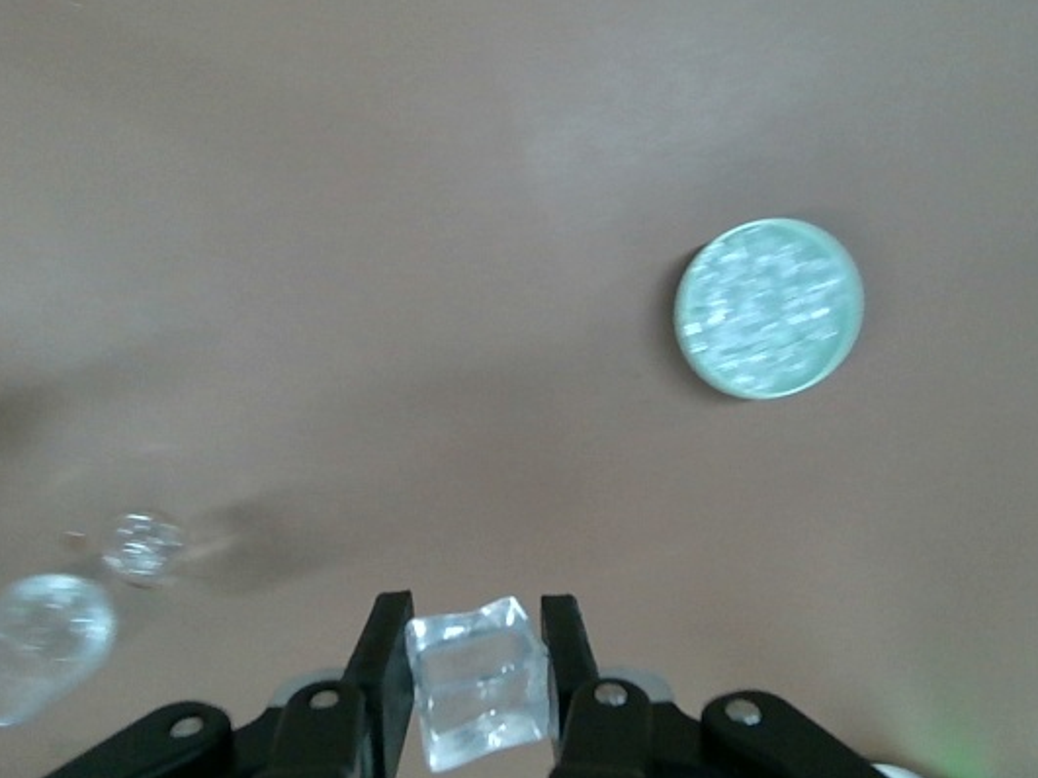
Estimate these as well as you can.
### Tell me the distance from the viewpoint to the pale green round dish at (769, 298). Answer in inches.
Maybe 22.7 inches.

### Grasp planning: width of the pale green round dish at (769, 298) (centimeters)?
Looks like 14.0 centimeters.

